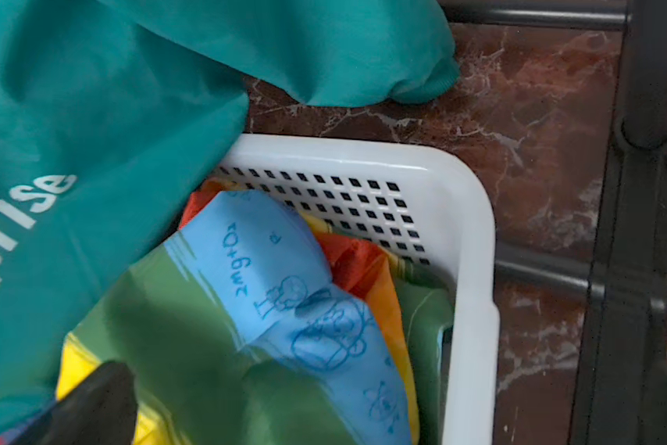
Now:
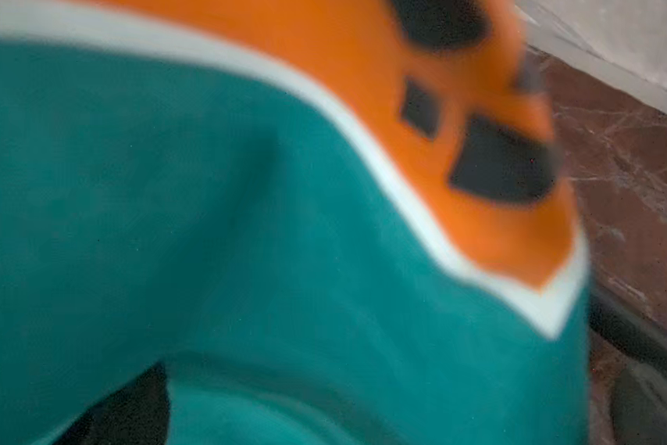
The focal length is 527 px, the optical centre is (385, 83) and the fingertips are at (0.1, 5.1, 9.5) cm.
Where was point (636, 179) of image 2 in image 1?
out of view
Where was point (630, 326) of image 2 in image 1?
[472, 11]
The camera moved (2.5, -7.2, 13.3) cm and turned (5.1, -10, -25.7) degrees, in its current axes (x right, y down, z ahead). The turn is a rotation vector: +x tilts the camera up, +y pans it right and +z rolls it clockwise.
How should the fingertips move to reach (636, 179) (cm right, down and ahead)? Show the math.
Same point in image 1: out of view, so can't triangulate
Depth by eye ≈ 30.7 cm
Right of the camera ≈ 14.7 cm
Down from the camera ≈ 5.2 cm
From the fingertips = (right, down, depth) - fingertips = (14.7, 5.2, 30.7) - (0.1, 5.1, 9.5) = (14.6, 0.1, 21.2) cm
Between the fingers? no
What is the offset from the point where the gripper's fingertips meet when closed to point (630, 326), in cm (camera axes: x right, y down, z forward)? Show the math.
Same point in image 1: (472, 11)
Lens distortion: small, but non-square pixels can throw off triangulation
Depth by eye ≈ 23.6 cm
Right of the camera ≈ 11.0 cm
Down from the camera ≈ 10.2 cm
From the fingertips = (right, down, depth) - fingertips = (11.0, 10.2, 23.6) - (0.1, 5.1, 9.5) = (10.9, 5.1, 14.1) cm
Between the fingers? no
